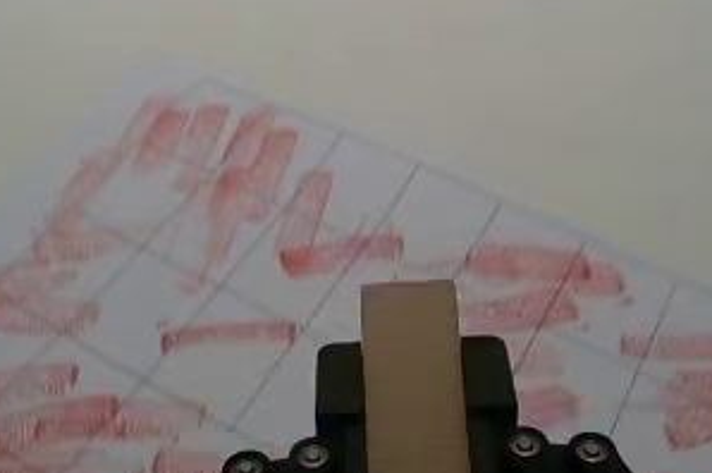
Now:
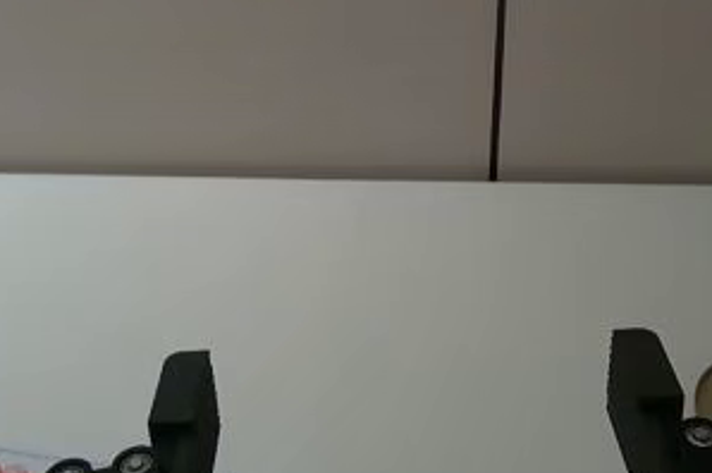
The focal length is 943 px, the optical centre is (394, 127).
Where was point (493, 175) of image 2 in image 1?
out of view
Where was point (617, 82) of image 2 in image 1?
out of view
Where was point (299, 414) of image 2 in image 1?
out of view
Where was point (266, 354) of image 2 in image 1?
out of view
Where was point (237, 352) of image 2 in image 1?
out of view
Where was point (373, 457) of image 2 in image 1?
out of view
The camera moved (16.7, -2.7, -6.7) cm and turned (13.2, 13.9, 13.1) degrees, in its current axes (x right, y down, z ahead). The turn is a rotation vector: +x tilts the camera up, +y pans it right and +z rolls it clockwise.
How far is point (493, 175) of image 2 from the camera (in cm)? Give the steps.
Same point in image 1: out of view, so can't triangulate
Estimated depth ~ 53.6 cm
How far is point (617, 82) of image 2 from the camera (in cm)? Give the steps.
Same point in image 1: out of view, so can't triangulate
Estimated depth ~ 50.5 cm
